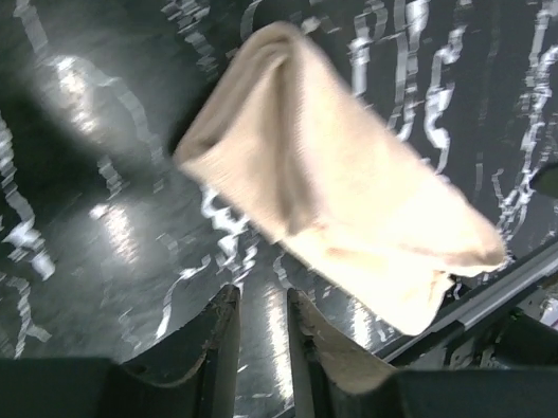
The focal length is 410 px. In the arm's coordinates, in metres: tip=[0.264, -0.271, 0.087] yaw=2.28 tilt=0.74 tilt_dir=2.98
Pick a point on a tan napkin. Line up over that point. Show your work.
Tan napkin: pixel (292, 149)
Going straight down, the gripper lands at: (180, 229)
Gap right in the picture ≈ 0.041 m
Gap up in the picture ≈ 0.042 m
Picture right, in the arm's axes = (cos(yaw), sin(yaw)) = (cos(2.28), sin(2.28)) = (-0.651, 0.759)
Picture up, in the arm's axes = (-sin(yaw), cos(yaw)) = (-0.759, -0.651)
Move = gap right · picture right + gap up · picture up = 0.041 · (-0.651, 0.759) + 0.042 · (-0.759, -0.651) = (-0.059, 0.004) m
New position = tip + move = (0.264, -0.271) + (-0.059, 0.004) = (0.205, -0.267) m
Distance to move = √((-0.059)² + 0.004²) = 0.059 m
Lined up to begin with (within 0.02 m)? 0.059 ≥ 0.02, so no
